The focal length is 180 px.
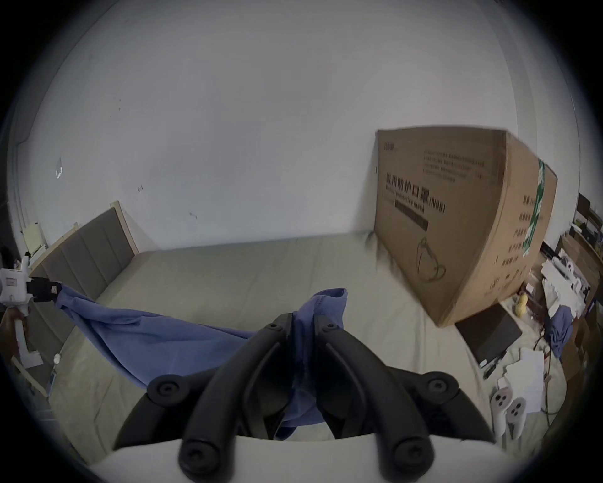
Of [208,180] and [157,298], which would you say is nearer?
[157,298]

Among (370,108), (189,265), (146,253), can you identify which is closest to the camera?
(370,108)

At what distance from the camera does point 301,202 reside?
2.638 ft

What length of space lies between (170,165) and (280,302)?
32.80 inches

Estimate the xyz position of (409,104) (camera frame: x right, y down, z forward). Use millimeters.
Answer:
(498, -632, 558)

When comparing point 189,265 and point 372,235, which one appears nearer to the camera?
point 189,265

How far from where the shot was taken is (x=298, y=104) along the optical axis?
593 millimetres

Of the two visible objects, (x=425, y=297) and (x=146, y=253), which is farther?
(x=146, y=253)

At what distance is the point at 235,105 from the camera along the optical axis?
1.904 ft

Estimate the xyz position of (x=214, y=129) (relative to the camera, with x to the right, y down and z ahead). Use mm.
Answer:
(-381, -494, 623)

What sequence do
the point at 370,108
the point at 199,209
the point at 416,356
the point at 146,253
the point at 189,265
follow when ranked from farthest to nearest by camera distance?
1. the point at 146,253
2. the point at 199,209
3. the point at 189,265
4. the point at 370,108
5. the point at 416,356

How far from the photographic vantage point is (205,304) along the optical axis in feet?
1.67

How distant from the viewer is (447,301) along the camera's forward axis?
0.34m

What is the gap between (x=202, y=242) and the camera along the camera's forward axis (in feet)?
2.96

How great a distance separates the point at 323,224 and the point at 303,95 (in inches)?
23.53

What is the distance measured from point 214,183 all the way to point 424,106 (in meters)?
1.08

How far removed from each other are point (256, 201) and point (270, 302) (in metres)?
0.48

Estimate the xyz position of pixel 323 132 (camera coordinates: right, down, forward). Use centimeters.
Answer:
(9.2, -45.7, 65.5)

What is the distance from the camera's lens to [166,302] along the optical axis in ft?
1.67

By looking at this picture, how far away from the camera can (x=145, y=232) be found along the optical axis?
0.86m

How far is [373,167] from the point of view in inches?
28.67

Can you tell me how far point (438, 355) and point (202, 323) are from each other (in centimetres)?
63.9

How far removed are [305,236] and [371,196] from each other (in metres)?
0.37
